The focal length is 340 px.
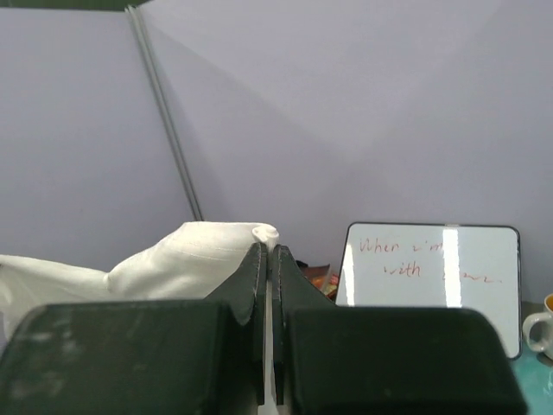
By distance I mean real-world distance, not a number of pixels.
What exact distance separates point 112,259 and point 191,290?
95.3 cm

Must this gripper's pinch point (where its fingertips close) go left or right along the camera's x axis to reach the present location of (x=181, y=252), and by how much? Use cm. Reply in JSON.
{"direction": "left", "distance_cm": 5.2}

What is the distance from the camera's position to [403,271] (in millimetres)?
862

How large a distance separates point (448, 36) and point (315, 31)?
0.967ft

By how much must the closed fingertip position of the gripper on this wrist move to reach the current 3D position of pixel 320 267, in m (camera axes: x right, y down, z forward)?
(0.137, 0.173, 0.922)

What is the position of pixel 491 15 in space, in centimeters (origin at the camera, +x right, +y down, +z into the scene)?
(40.5, -36.4, 63.5)

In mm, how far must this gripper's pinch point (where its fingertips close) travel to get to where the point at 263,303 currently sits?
68

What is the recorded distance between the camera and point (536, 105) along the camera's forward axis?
0.667 meters

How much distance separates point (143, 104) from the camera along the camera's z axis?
109.6 centimetres

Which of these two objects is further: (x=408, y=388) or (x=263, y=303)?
(x=263, y=303)

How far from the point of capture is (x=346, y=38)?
30.83 inches

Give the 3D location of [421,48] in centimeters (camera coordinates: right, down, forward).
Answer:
(30.7, -33.9, 71.9)

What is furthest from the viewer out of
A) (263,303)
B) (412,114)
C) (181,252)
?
(412,114)

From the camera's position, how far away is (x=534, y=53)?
63.1 centimetres

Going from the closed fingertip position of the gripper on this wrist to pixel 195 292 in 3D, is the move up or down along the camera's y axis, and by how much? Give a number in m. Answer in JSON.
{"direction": "down", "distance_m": 0.032}

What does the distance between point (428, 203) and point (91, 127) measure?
951 mm

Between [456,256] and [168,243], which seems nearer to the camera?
[168,243]

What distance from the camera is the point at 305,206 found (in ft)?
3.484

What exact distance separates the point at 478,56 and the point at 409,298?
21.87 inches

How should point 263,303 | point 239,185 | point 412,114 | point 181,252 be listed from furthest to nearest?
point 239,185
point 412,114
point 181,252
point 263,303

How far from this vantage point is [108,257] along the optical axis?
1014 mm

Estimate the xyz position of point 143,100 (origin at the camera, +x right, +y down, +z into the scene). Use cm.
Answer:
(-43.9, -34.6, 109.5)

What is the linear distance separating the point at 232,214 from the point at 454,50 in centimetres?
83.8

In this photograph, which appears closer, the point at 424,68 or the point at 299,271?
the point at 299,271

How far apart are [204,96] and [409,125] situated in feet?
2.047

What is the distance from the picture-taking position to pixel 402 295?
83.7 centimetres

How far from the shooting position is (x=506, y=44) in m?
0.644
